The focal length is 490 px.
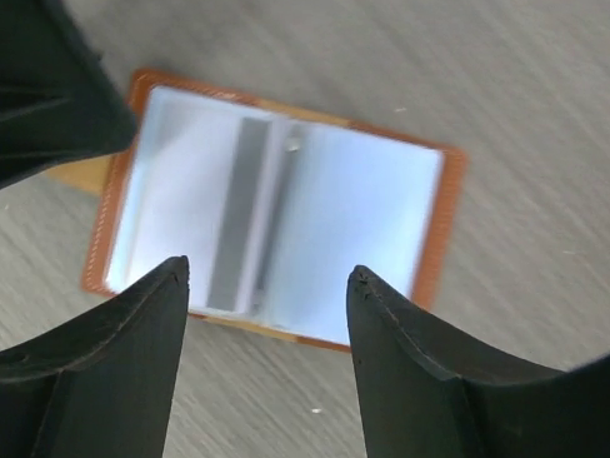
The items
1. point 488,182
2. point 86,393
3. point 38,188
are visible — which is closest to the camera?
point 86,393

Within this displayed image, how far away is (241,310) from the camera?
0.731 ft

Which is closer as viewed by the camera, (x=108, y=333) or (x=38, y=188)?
(x=108, y=333)

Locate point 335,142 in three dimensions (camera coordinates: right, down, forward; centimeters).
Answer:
(1.4, -4.0, 22.7)

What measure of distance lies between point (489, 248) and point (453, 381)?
18.6 cm

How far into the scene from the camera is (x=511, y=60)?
235mm

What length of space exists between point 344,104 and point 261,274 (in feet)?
0.287

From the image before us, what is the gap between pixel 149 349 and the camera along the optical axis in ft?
0.339

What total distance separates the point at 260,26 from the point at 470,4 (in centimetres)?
10.0

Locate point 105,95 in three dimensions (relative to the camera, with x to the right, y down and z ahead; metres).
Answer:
(-0.056, -0.037, 0.133)

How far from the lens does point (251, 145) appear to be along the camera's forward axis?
22.3 cm

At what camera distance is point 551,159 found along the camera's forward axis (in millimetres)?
239

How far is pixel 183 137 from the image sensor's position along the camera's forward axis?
0.721 feet

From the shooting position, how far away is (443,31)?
232 mm

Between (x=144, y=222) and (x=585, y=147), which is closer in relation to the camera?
(x=144, y=222)

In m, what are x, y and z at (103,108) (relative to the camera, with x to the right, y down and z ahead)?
(-0.058, -0.035, 0.136)

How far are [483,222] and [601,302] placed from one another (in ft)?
0.230

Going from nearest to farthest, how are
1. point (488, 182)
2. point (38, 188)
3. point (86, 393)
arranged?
point (86, 393) < point (38, 188) < point (488, 182)

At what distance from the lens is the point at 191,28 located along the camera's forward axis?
21.9 cm

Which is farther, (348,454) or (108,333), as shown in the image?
(348,454)

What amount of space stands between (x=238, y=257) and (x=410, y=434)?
15.0 centimetres

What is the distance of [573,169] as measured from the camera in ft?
0.787

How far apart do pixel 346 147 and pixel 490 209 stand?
0.074 metres
